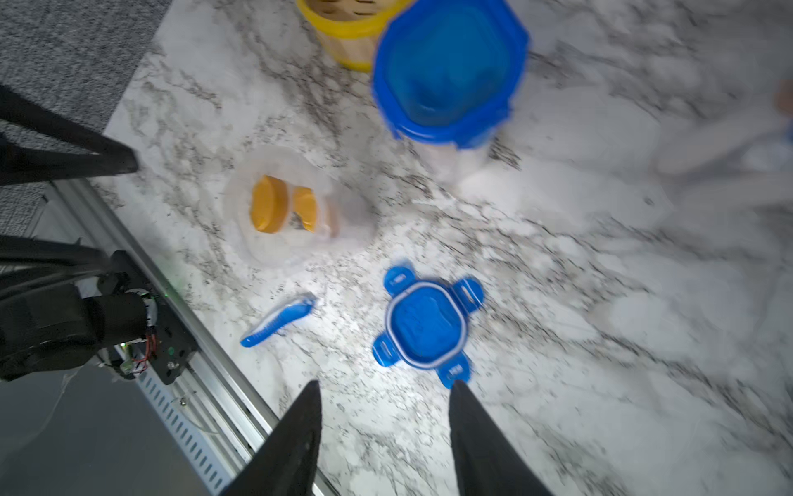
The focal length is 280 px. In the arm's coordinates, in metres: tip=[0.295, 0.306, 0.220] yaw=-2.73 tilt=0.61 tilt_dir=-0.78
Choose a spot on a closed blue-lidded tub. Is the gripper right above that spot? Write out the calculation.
Closed blue-lidded tub: at (450, 73)
Spot straight below the gripper: (436, 312)
Offset right in the picture ≈ 0.021 m
Offset up in the picture ≈ 0.150 m
Picture right, in the arm's axes = (cos(yaw), sin(yaw)) = (cos(-2.73), sin(-2.73)) = (-0.916, -0.400)
Picture up, in the arm's axes = (-sin(yaw), cos(yaw)) = (0.400, -0.916)
Move = offset right · picture right + offset up · picture up = 0.021 · (-0.916, -0.400) + 0.150 · (0.400, -0.916) = (0.041, -0.146) m
New position = tip + move = (0.295, 0.306) + (0.041, -0.146) = (0.336, 0.160) m
Length of the move = √(0.041² + (-0.146)²) = 0.152 m
Lined up (within 0.02 m)? 0.152 ≥ 0.02, so no
